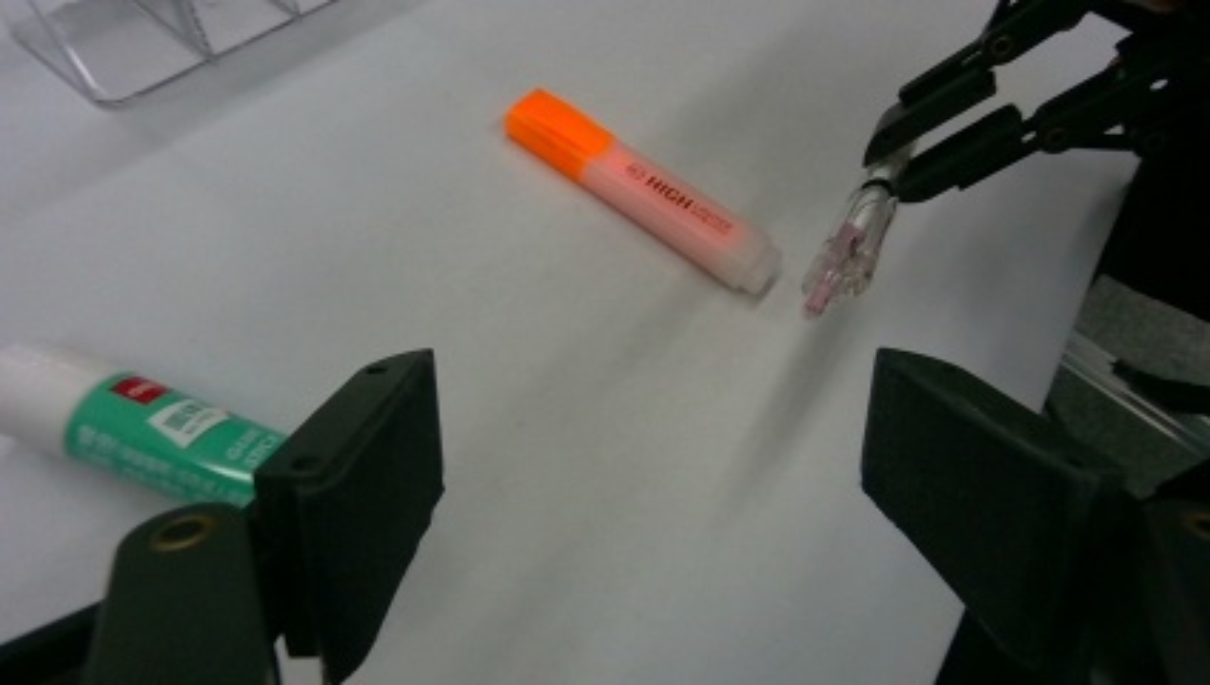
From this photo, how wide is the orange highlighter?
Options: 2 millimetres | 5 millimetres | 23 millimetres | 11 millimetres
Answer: 23 millimetres
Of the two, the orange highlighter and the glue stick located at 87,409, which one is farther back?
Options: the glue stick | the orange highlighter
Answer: the orange highlighter
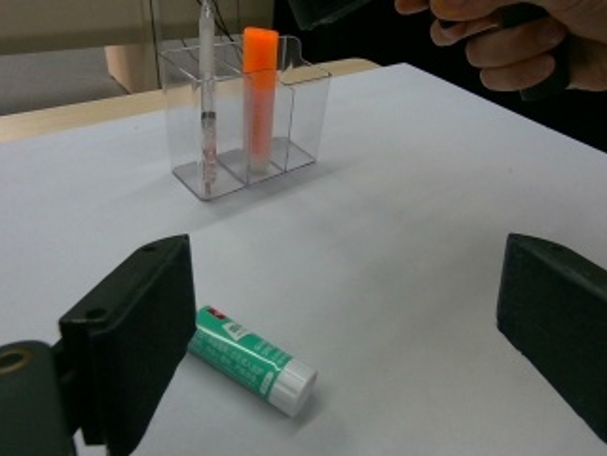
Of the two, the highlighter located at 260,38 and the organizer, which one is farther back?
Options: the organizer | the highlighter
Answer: the organizer
